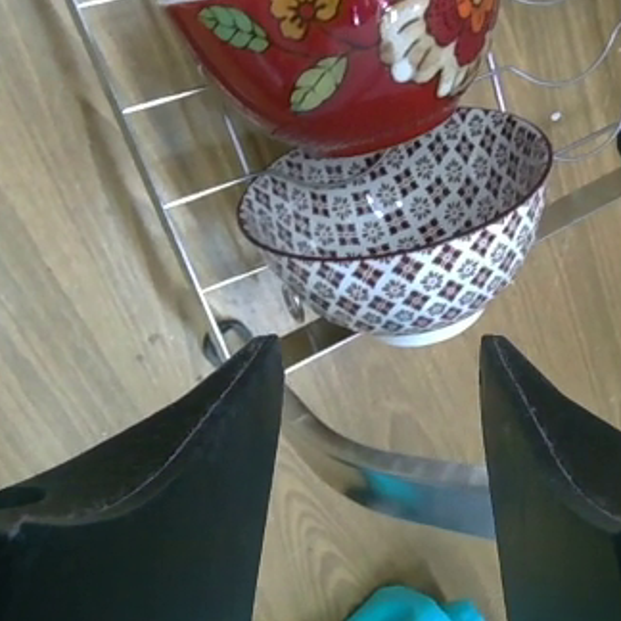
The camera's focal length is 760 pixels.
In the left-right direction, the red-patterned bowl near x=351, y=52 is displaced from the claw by 0.4 in to the left.
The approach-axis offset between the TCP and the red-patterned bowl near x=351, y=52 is 3.9 in.
